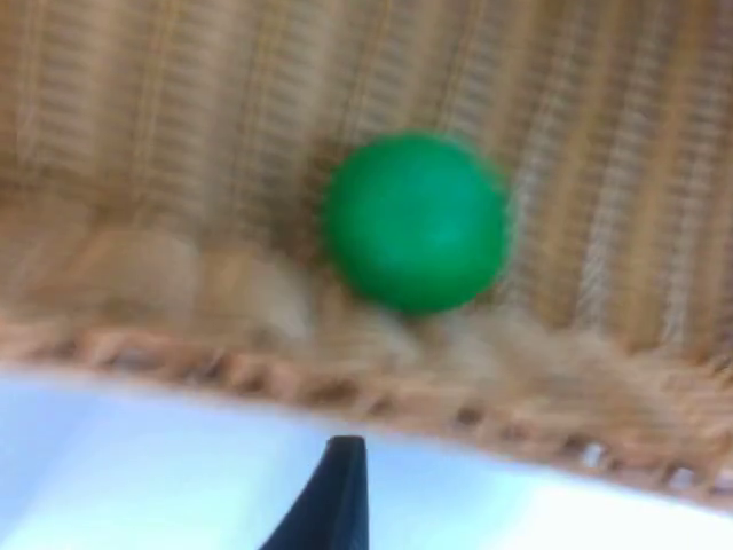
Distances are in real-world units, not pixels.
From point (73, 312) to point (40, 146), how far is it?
66 mm

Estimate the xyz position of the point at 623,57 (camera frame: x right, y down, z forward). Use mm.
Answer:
(70, -63, 196)

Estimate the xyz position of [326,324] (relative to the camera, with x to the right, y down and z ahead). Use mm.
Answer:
(-9, 8, 150)

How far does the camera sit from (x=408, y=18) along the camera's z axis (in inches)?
7.22

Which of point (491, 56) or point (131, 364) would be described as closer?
point (131, 364)

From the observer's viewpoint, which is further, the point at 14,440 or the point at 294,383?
the point at 14,440

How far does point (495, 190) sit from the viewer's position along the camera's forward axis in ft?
0.526

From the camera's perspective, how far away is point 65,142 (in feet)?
0.566

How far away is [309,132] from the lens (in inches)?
7.11

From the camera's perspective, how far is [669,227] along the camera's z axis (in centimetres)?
20.0

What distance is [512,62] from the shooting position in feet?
0.621

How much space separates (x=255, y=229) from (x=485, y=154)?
6.4cm

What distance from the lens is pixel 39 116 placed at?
17.1cm

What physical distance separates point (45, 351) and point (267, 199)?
72 mm

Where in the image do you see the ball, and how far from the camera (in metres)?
(414, 221), 0.150 metres

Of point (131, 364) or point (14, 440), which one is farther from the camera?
point (14, 440)

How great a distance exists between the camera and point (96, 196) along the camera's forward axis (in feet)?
0.568

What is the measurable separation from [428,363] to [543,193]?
71mm
